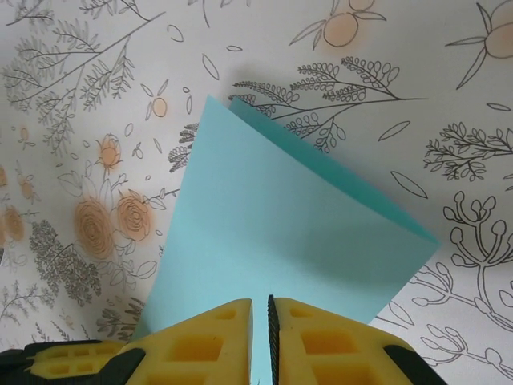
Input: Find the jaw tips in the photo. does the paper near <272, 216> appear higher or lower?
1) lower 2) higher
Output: 2) higher
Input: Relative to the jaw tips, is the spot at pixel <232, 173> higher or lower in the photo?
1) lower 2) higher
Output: 2) higher
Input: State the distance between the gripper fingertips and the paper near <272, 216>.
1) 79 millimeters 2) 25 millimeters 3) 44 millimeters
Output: 3) 44 millimeters
